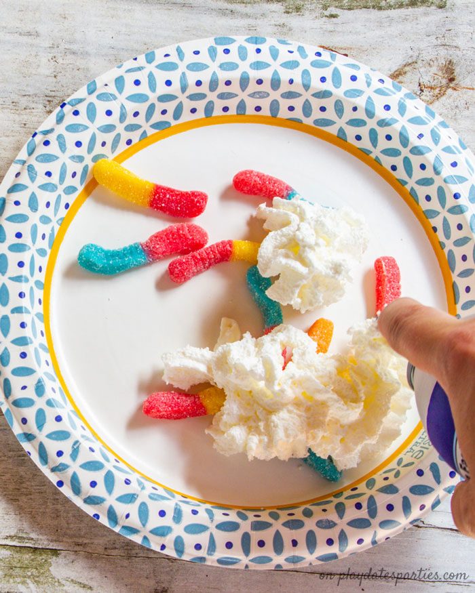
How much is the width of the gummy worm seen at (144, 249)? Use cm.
1.1 centimetres
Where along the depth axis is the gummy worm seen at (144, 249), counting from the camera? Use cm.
42.2 centimetres
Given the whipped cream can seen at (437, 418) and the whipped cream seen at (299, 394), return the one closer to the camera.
the whipped cream can
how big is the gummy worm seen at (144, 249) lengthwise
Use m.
0.065 metres
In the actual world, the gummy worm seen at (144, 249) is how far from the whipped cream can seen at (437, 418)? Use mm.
167 millimetres
